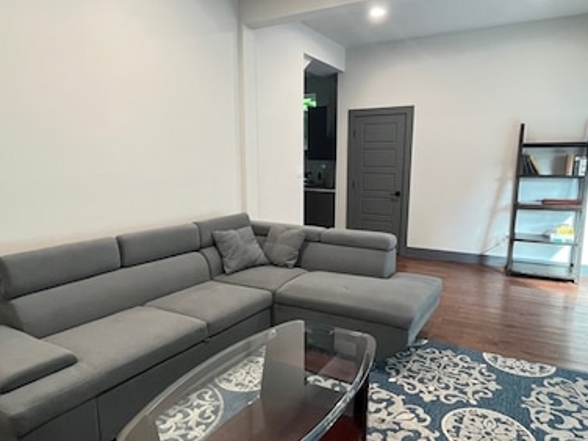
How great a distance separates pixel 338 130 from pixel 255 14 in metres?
2.60

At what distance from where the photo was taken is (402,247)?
19.4 feet

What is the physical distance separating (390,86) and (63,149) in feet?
14.3

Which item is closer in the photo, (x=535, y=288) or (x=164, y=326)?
(x=164, y=326)

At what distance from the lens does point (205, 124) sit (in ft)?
12.2

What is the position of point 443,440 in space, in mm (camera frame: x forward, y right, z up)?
(1945, 723, -1066)

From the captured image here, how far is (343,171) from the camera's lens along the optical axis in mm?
6240

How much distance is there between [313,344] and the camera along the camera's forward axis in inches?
87.4

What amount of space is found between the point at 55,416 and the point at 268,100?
353 cm

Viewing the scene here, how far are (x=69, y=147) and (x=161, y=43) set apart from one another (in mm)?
1147

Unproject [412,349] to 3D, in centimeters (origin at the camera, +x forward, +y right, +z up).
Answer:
(293, 85, -94)

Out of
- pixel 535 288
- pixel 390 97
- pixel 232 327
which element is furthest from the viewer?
pixel 390 97

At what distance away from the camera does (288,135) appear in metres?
4.85

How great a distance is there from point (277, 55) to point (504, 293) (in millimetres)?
3477

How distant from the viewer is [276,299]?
2942mm

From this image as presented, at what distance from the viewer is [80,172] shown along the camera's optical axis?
2.73 metres

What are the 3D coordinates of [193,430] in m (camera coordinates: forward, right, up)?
(1.58, -0.39, -0.82)

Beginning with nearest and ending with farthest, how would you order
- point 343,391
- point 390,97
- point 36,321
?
point 343,391 → point 36,321 → point 390,97

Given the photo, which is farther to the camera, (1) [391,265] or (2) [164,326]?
(1) [391,265]

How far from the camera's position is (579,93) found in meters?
4.71

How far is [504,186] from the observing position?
5.16m

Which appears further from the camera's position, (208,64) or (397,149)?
(397,149)

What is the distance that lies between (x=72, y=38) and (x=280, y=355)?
7.59 ft
